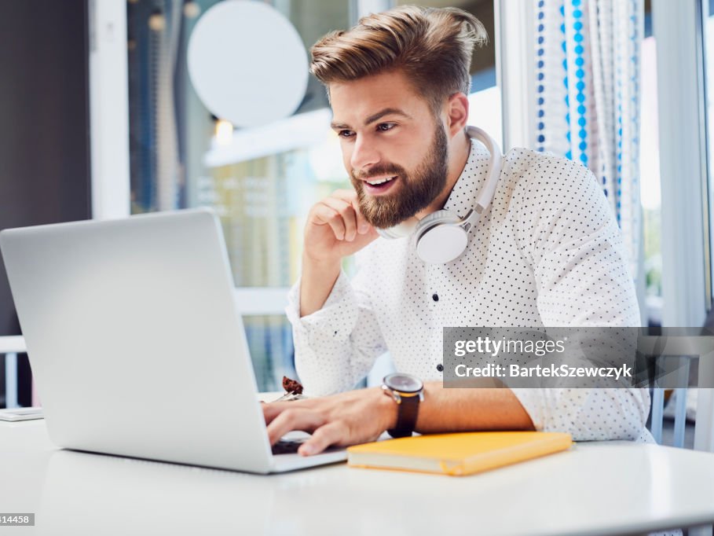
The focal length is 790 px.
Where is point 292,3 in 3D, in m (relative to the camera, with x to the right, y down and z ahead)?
(-0.28, -1.16, 3.48)

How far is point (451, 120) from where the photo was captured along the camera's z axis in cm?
152

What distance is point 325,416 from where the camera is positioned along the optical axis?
92 cm

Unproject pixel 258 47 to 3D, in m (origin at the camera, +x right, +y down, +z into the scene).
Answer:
(-0.42, -0.95, 3.43)

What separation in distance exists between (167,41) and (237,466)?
2938mm

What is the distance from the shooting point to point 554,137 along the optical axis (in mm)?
2455

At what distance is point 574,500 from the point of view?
683mm

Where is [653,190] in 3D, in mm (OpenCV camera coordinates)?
(1045, -273, 2789)

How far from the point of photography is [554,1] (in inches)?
97.3

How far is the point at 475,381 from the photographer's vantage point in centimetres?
103

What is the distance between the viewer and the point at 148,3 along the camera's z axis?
3.40 m

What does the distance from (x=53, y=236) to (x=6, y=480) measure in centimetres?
26

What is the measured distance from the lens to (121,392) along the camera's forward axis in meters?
0.88

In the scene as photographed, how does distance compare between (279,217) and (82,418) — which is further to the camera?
(279,217)

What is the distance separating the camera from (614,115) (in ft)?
8.18

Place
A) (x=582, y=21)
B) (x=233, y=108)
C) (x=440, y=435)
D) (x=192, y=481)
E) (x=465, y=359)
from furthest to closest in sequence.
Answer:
(x=233, y=108)
(x=582, y=21)
(x=465, y=359)
(x=440, y=435)
(x=192, y=481)

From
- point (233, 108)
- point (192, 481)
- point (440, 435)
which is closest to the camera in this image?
point (192, 481)

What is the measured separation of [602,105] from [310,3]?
1.57 m

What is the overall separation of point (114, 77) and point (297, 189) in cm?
88

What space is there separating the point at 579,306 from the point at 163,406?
0.63 m

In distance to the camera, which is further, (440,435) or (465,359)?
(465,359)

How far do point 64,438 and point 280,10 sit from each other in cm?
280

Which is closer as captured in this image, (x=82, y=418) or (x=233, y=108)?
(x=82, y=418)
